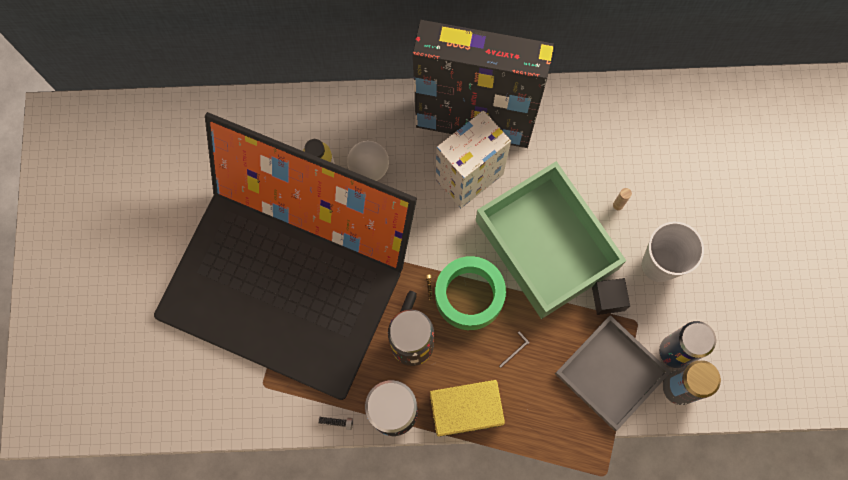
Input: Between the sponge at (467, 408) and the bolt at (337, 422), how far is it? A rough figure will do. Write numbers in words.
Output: twenty centimetres
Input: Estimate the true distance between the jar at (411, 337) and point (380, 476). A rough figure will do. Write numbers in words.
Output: one hundred one centimetres
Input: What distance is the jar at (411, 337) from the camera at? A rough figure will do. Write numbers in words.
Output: one hundred thirty-eight centimetres
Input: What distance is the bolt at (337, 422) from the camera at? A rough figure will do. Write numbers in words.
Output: one hundred forty-seven centimetres
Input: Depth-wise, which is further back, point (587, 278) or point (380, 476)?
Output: point (380, 476)
